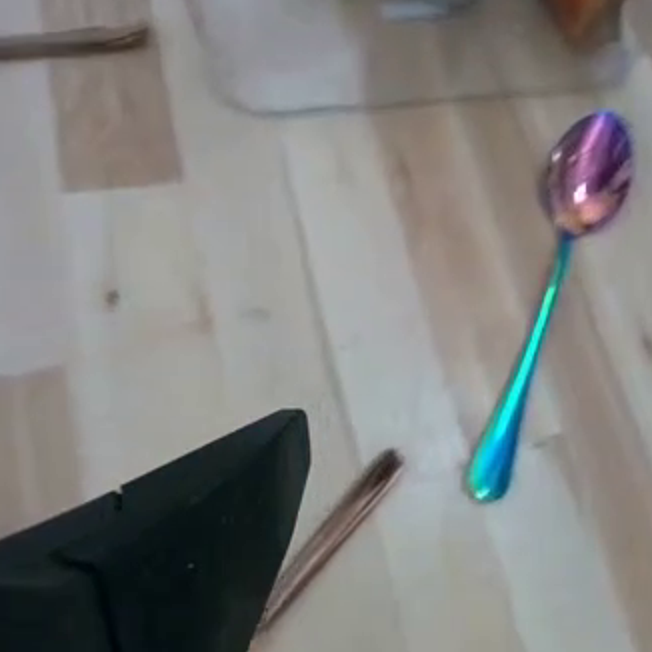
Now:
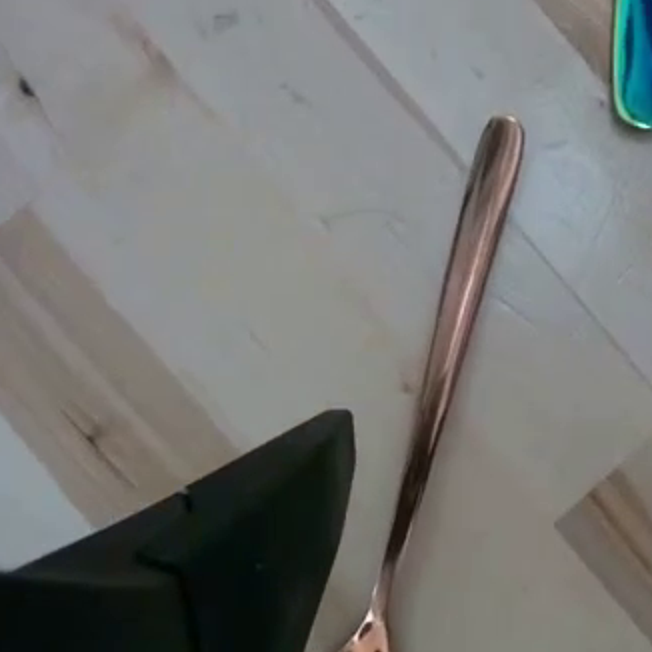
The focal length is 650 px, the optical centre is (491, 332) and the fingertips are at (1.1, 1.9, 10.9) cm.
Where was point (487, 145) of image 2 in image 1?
[378, 462]
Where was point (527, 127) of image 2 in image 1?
[408, 462]
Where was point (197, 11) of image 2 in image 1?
[246, 301]
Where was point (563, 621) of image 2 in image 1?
out of view
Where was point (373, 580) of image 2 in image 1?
out of view
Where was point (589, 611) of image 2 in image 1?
out of view
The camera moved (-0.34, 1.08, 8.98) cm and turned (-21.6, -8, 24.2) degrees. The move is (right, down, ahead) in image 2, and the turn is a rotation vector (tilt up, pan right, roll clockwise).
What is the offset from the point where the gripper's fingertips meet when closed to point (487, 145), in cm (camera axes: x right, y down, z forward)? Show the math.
In image 1: (378, 462)
Lens distortion: small
With the camera's turn undone = (378, 462) rotated by (21.6, 8, -24.2) degrees = (480, 236)
Parallax in y = 236 − 145 = 91 px
Pixels from centre = 236 − 332 = -96 px
Depth = (focal length × move down − pixels from centre × move ahead) ÷ parallax = (650 × 1.08 − (-96) × 8.98) ÷ 91 = (702 − (-862.08)) ÷ 91 = 1564.08 ÷ 91 = 17.2 cm
Right of the camera = (x − centre x) × depth ÷ focal length = (487 − 491) × 17.2 ÷ 650 = -0.1 cm
Down from the camera = (y − centre y) × depth ÷ focal length = (145 − 332) × 17.2 ÷ 650 = -4.9 cm
From the fingertips = (right, down, depth) − fingertips = (-0.1, -4.9, 17.2) − (1.1, 1.9, 10.9) = (-1.2, -6.8, 6.3) cm
Is that point where the fingertips would close? no
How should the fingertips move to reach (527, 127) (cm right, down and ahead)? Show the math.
In image 1: (408, 462)
Lens distortion: small
With the camera's turn undone = (408, 462) rotated by (21.6, 8, -24.2) degrees = (506, 224)
Parallax in y = 224 − 127 = 97 px
Pixels from centre = 224 − 332 = -108 px
Depth = (focal length × move down − pixels from centre × move ahead) ÷ parallax = (650 × 1.08 − (-108) × 8.98) ÷ 97 = (702 − (-969.84)) ÷ 97 = 1671.84 ÷ 97 = 17.2 cm
Right of the camera = (x − centre x) × depth ÷ focal length = (527 − 491) × 17.2 ÷ 650 = 1.0 cm
Down from the camera = (y − centre y) × depth ÷ focal length = (127 − 332) × 17.2 ÷ 650 = -5.4 cm
From the fingertips = (right, down, depth) − fingertips = (1.0, -5.4, 17.2) − (1.1, 1.9, 10.9) = (-0.1, -7.3, 6.3) cm
Is that point where the fingertips would close? no
